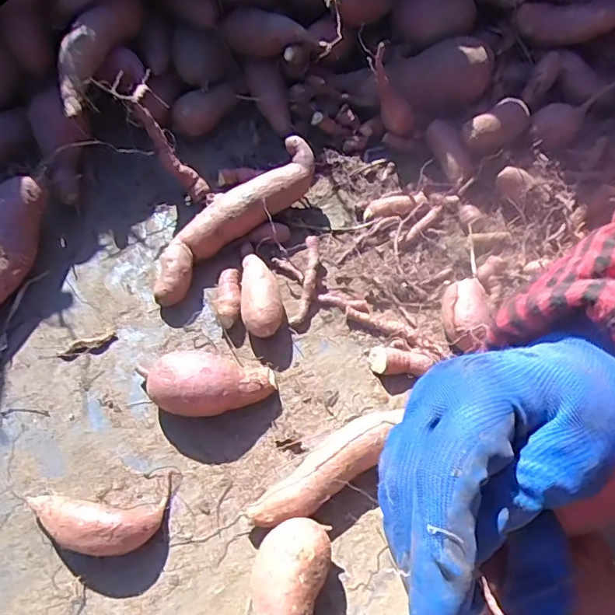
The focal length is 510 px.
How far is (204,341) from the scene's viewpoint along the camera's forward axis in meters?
0.444

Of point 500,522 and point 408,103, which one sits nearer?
point 500,522

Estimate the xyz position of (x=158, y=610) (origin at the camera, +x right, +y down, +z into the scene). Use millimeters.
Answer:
(-99, 202, 337)

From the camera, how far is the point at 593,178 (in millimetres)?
553

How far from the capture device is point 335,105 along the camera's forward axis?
567 mm

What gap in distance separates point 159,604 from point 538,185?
1.598ft

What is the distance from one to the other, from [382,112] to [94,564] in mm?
482

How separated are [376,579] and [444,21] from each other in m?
0.571

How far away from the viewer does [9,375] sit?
16.40 inches

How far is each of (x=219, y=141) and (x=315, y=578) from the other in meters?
0.435

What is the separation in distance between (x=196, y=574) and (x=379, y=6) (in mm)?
559

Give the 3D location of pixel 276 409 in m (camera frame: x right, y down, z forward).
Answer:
(-0.025, 0.083, 0.416)

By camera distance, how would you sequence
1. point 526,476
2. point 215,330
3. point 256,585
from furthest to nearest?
point 215,330 > point 256,585 > point 526,476

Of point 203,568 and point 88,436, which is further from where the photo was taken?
point 88,436

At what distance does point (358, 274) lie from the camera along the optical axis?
48.7cm

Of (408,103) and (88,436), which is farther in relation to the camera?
(408,103)

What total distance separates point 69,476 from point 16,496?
0.036m

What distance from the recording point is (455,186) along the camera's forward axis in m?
0.529

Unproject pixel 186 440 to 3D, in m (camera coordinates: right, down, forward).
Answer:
(-0.095, 0.105, 0.402)

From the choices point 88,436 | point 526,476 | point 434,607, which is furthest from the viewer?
point 88,436

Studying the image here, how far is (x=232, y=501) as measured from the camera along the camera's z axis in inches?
14.83

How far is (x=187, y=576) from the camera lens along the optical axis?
34.9 cm

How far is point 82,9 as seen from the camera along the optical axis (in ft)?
1.561
